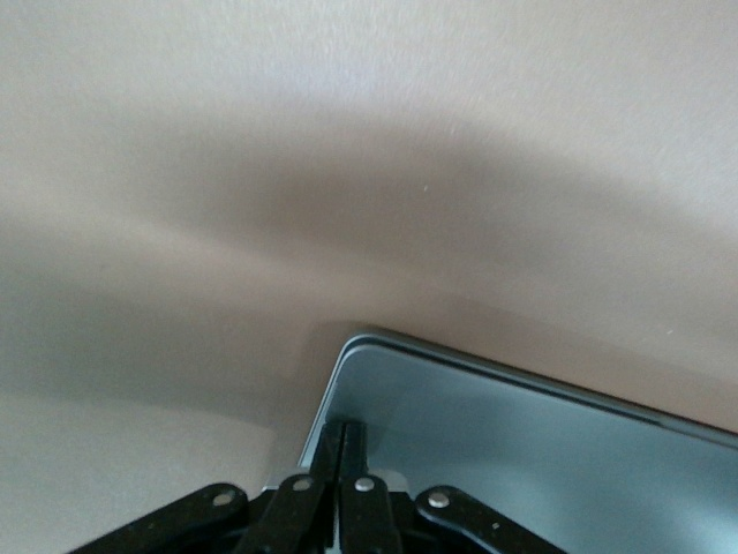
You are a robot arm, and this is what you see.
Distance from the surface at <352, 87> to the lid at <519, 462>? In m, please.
The surface at <352, 87> lies at a distance from the lid at <519, 462> of about 0.152 metres.
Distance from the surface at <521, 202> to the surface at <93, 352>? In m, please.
The surface at <521, 202> lies at a distance from the surface at <93, 352> of about 0.156 metres.
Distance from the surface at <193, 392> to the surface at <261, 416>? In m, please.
The surface at <193, 392> lies at a distance from the surface at <261, 416> of about 0.027 metres.
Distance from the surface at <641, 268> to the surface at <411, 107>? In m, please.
The surface at <641, 268> lies at a distance from the surface at <411, 107> of about 0.096 metres.
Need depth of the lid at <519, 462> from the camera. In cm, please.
In this image, the depth of the lid at <519, 462> is roughly 17.8 centimetres.
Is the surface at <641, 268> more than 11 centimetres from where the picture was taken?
yes
